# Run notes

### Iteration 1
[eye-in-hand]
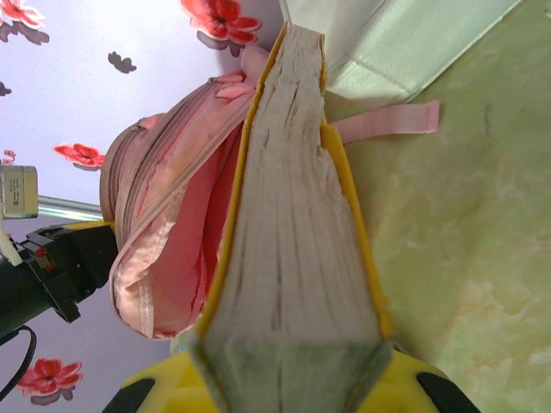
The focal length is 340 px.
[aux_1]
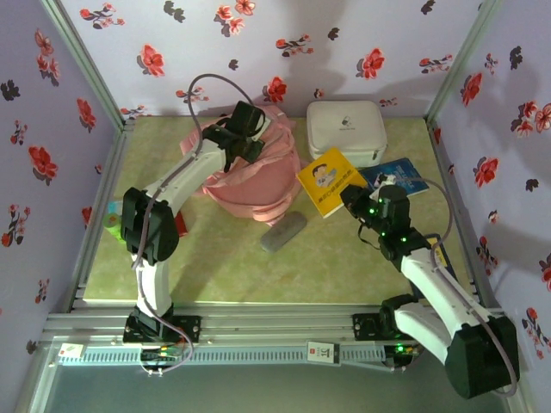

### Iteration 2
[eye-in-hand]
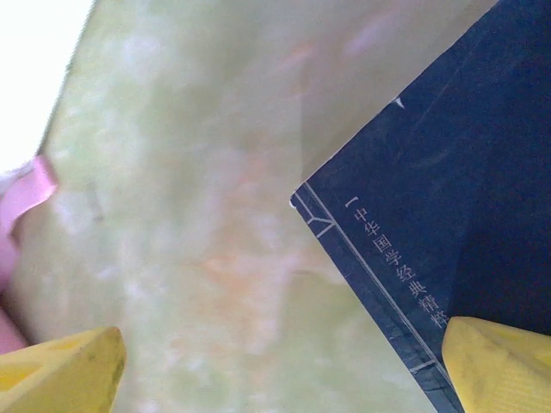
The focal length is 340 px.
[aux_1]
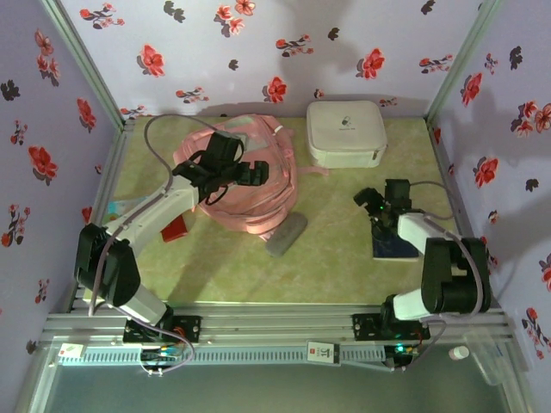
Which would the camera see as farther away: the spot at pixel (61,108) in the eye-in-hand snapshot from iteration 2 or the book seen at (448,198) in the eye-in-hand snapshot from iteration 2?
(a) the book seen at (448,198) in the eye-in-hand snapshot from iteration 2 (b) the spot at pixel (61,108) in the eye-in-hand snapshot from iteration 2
b
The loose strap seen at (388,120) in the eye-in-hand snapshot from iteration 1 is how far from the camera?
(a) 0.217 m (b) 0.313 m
b
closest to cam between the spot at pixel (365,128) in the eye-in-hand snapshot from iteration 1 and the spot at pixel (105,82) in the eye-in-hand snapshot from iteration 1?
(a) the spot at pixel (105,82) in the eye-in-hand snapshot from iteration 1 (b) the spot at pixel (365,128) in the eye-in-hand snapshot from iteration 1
b
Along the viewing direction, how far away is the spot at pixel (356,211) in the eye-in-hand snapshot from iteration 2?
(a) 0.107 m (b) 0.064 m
a
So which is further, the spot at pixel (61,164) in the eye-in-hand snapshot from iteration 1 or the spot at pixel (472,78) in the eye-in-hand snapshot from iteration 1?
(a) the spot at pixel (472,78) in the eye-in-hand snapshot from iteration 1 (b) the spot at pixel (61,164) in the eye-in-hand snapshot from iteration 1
b
